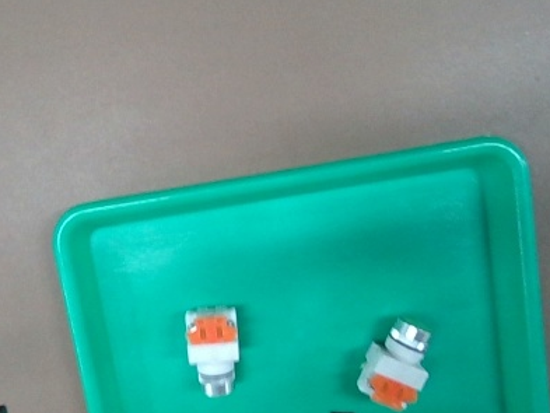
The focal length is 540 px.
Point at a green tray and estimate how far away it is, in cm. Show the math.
Pixel: (325, 252)
Opposite edges: (81, 376), (538, 300)
Apparent size = sqrt((538 - 81)**2 + (376 - 300)**2) = 463 px
Real size ~ 33.5 cm
Distance = focal length * real size / apparent size = 540 * 33.5 / 463 = 39.1 cm
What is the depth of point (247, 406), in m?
0.429
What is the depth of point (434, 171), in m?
0.393
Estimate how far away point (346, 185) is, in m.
0.397
